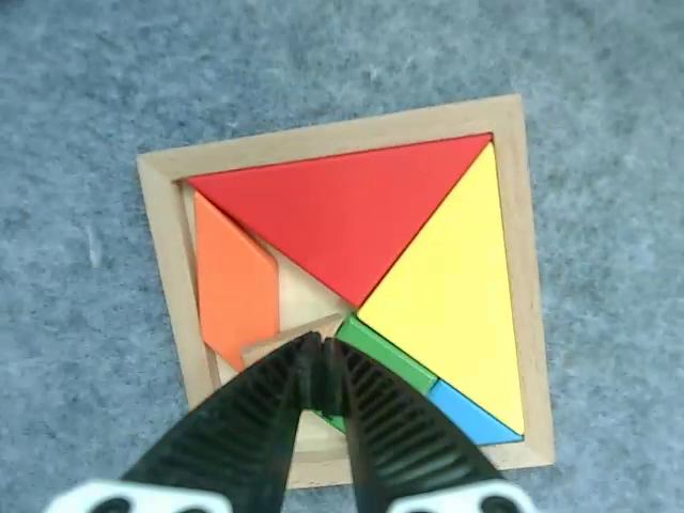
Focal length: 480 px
**Question:** What's the camera depth reading for the orange parallelogram at [236, 290]?
**Answer:** 15.9 centimeters

**Question:** Taking depth into account, what's the distance between the orange parallelogram at [236, 290] and the large yellow triangle at [460, 290]?
**Answer:** 7.3 centimeters

**Question:** What's the distance to the large red triangle at [342, 208] from the camera position?
**Answer:** 15.2 centimeters

**Question:** Camera-to-surface at [249, 289] range?
**Answer:** 15.9 centimeters

**Question:** From where this photo was taken, how far away is the square wooden tray at [161, 268]?
**Answer:** 16.3 centimeters

**Question:** What is the distance between the square wooden tray at [161, 268] and the large red triangle at [342, 208], measured point to point?
**Answer:** 6.5 centimeters

**Question:** Estimate depth: the surface at [283, 97].
**Answer:** 15.7 centimeters

